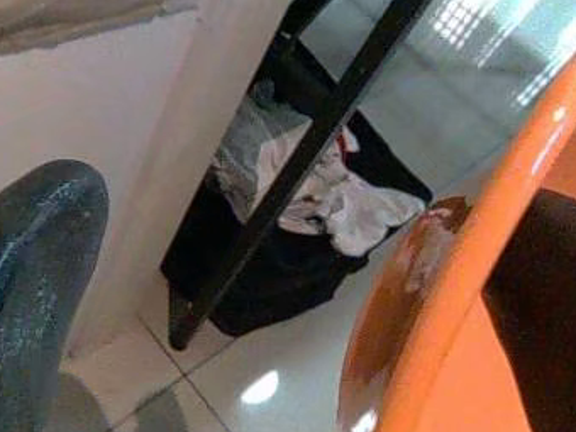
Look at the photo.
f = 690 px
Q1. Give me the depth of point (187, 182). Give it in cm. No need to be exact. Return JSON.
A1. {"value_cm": 74}

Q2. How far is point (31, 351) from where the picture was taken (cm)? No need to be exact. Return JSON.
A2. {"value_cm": 7}

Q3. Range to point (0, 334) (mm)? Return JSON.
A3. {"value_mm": 66}

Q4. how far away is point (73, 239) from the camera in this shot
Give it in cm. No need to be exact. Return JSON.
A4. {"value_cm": 9}

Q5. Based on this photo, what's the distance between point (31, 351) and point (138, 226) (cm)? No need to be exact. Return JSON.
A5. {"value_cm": 68}

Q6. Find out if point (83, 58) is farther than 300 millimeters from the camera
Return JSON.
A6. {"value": true}

